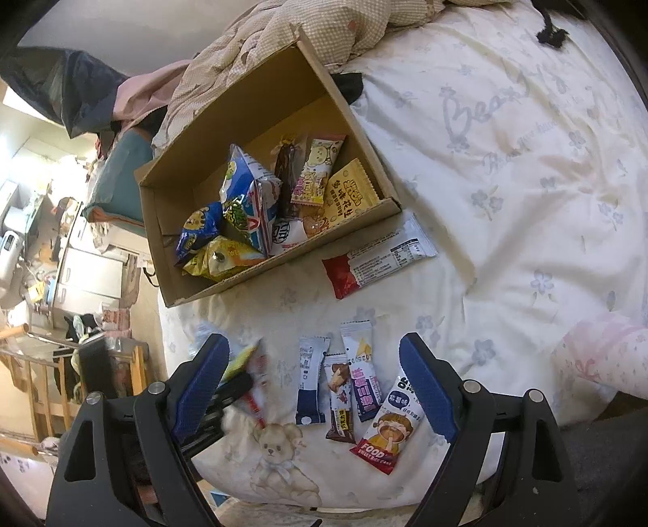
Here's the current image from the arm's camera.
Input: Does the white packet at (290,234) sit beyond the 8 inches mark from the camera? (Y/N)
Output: Y
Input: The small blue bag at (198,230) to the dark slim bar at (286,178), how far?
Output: 5.1 inches
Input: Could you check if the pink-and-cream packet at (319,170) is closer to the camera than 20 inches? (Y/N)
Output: Y
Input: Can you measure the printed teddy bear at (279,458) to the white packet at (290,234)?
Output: 10.2 inches
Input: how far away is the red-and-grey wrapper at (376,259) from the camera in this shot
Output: 8.7 inches
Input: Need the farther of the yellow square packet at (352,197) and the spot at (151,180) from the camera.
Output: the spot at (151,180)
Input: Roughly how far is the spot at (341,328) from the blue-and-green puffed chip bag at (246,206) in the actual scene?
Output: 5.9 inches
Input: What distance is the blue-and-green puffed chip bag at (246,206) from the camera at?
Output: 9.3 inches
